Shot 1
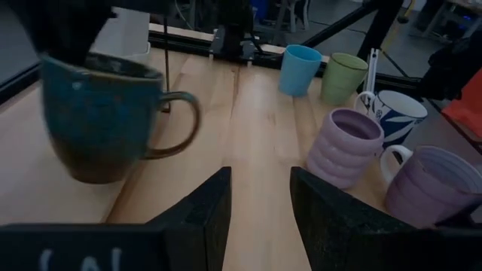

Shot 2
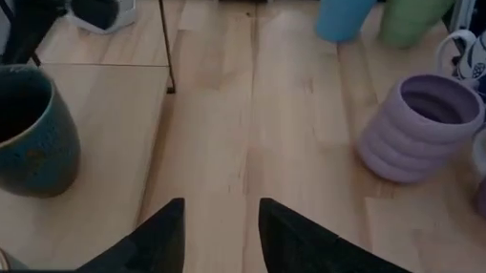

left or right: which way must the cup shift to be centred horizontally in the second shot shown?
left
